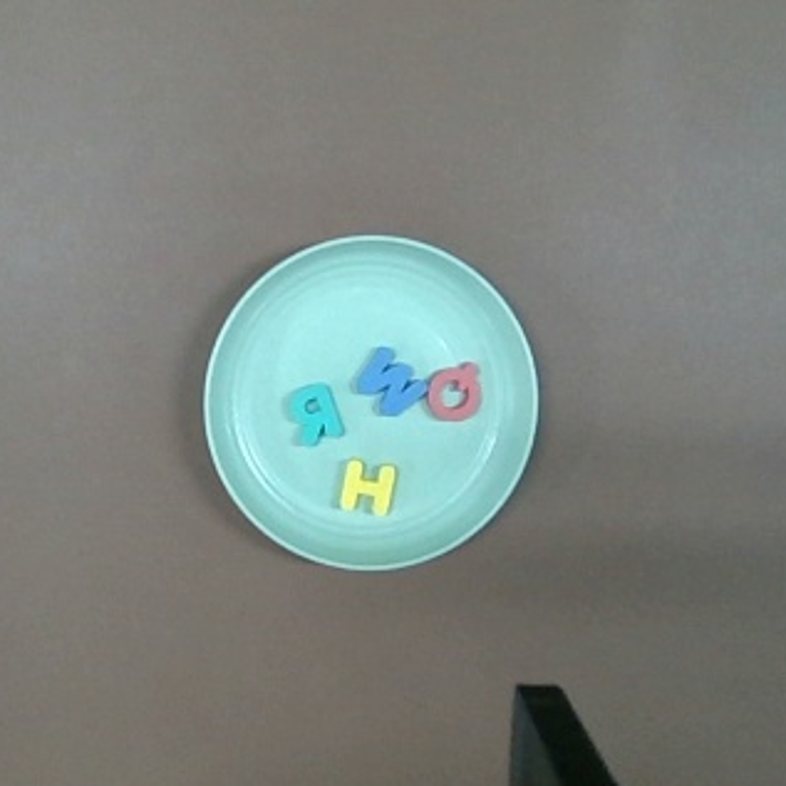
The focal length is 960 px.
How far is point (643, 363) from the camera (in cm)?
60.6
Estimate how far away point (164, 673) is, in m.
0.60
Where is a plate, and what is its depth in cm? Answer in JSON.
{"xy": [370, 395], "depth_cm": 59.1}
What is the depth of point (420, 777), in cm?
61.4
